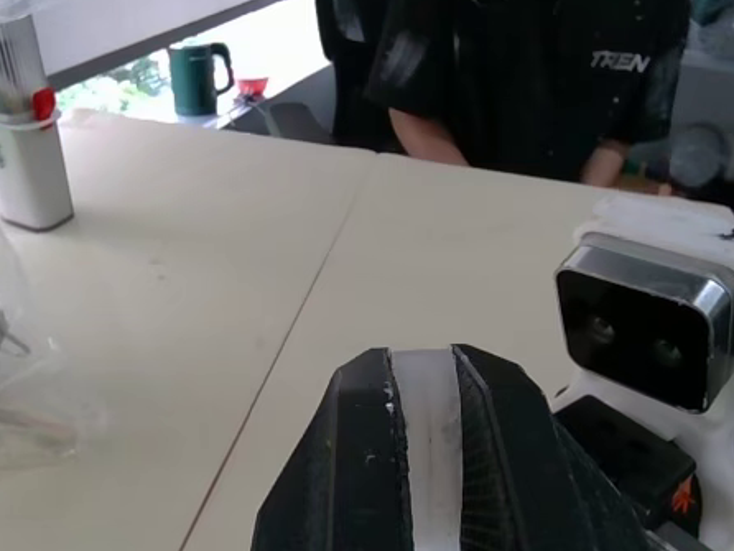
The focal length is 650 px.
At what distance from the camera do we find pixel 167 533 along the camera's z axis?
328mm

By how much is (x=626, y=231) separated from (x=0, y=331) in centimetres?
35.6

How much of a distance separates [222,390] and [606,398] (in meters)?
0.28

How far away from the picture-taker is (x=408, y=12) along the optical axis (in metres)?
0.91

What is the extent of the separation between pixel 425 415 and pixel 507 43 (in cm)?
91.3

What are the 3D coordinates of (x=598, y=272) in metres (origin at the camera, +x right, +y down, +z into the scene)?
(0.056, -0.001, 0.160)

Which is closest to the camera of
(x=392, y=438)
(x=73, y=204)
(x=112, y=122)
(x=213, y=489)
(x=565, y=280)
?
(x=392, y=438)

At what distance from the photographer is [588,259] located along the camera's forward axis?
0.538 ft

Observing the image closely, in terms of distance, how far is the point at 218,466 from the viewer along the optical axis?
0.36 metres

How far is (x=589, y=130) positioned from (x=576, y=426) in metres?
0.89

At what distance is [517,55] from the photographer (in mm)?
921

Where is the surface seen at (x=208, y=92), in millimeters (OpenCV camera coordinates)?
(-368, -422, 1528)

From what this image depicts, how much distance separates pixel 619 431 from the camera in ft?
0.60

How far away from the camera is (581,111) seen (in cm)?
97.1

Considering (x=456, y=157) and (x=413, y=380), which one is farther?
(x=456, y=157)

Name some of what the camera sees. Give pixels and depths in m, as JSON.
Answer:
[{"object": "green jug", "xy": [196, 78], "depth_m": 1.494}, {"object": "black shirt", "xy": [537, 38], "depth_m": 0.915}]

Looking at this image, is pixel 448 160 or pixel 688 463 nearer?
pixel 688 463

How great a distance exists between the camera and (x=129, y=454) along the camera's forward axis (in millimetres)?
366
